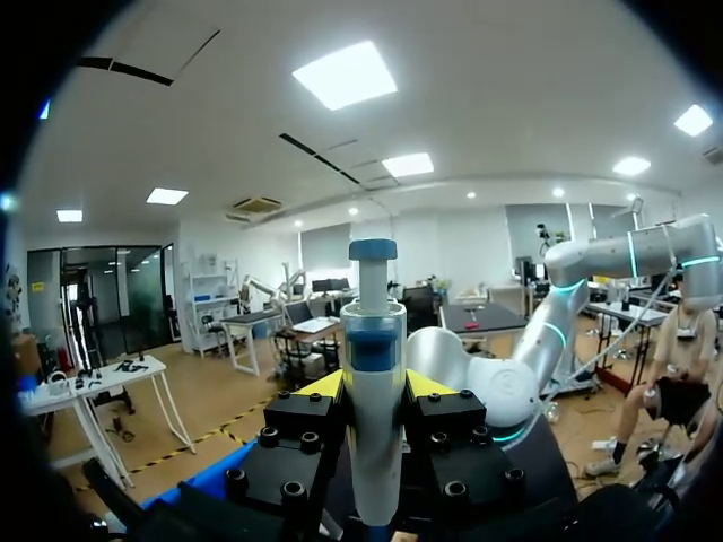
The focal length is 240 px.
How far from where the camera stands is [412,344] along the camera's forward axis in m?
0.35

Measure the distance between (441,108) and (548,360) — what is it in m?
2.19

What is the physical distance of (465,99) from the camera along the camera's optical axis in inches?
59.22

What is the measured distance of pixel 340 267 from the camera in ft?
19.44

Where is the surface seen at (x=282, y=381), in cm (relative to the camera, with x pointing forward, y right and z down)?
(261.8, -109.8, 121.0)

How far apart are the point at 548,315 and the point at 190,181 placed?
360.2cm

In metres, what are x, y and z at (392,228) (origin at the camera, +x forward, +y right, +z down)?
(5.383, 0.453, -1.227)

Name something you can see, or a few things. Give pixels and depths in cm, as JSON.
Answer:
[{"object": "pipette", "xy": [373, 374], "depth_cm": 9.4}]

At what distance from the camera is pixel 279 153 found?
2.25m

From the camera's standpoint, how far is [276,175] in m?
2.81

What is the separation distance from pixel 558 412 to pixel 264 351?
13.767 ft

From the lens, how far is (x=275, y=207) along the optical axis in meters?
4.01

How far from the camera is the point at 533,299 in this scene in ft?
12.83

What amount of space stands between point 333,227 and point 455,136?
4.21 m

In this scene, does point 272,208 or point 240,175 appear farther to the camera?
point 272,208

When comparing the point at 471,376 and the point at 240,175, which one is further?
the point at 240,175

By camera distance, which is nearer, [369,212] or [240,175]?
[240,175]

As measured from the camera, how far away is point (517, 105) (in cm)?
141.9
